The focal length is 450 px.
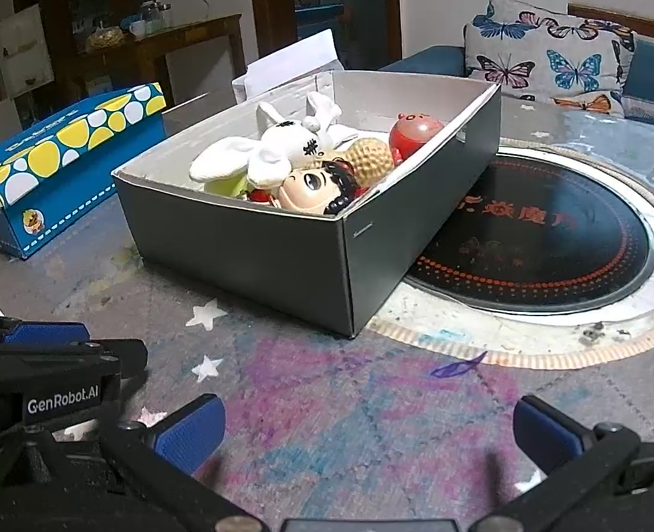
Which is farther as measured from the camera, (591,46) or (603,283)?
(591,46)

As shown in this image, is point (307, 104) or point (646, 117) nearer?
point (307, 104)

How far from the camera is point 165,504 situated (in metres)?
0.06

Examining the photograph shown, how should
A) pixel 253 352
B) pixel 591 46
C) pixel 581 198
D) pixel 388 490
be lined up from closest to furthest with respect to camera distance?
pixel 388 490 → pixel 253 352 → pixel 581 198 → pixel 591 46

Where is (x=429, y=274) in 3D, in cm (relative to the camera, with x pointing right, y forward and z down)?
(6.3, 27.0, 0.5)

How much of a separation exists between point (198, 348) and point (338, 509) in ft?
0.40

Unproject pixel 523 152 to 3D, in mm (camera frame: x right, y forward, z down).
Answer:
(198, 416, -119)

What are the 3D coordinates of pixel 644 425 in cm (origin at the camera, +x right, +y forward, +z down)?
(14.2, 15.5, 7.1)

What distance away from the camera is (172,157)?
0.32 metres

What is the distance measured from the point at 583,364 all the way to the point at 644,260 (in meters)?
0.13

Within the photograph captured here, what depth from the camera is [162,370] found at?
0.22m

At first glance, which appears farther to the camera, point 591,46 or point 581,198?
point 591,46

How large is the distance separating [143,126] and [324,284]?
0.36 m

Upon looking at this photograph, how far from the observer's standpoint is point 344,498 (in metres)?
0.16

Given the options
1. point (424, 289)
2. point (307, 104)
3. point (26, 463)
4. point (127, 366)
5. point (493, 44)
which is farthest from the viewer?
point (493, 44)

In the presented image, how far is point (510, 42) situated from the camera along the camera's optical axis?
142.0 centimetres

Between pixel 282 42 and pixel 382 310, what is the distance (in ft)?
8.49

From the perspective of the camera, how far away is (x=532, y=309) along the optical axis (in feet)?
0.76

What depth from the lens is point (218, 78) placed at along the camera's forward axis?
2620 millimetres

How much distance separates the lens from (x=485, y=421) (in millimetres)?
176

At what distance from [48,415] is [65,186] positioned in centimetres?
34.7

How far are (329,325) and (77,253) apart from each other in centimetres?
25.2

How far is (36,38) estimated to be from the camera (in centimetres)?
303.6
